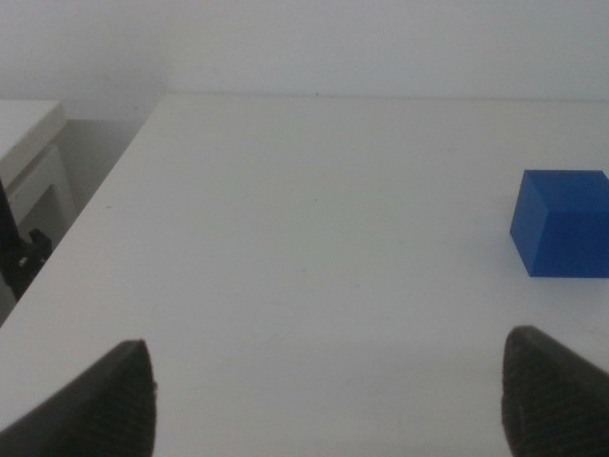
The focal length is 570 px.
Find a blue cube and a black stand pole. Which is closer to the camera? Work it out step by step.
Blue cube: pixel (572, 216), depth ≈ 33.3 cm
Black stand pole: pixel (23, 255), depth ≈ 46.2 cm
Compare the depths: 33.3 < 46.2
Closer to the camera: blue cube
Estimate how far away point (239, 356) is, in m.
0.309
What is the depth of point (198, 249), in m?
0.390
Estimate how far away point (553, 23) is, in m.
0.565
